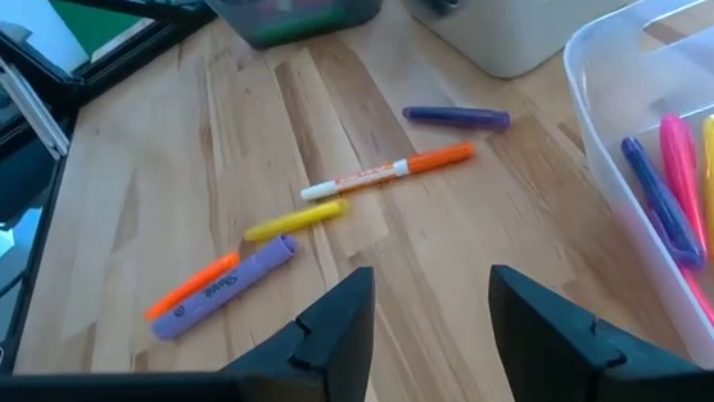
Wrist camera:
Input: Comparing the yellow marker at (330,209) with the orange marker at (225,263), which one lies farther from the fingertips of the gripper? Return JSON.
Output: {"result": "orange marker"}
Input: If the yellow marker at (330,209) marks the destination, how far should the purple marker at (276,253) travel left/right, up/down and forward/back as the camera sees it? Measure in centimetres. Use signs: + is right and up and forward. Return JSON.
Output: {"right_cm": 3.7, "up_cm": 3.1, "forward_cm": 1.1}
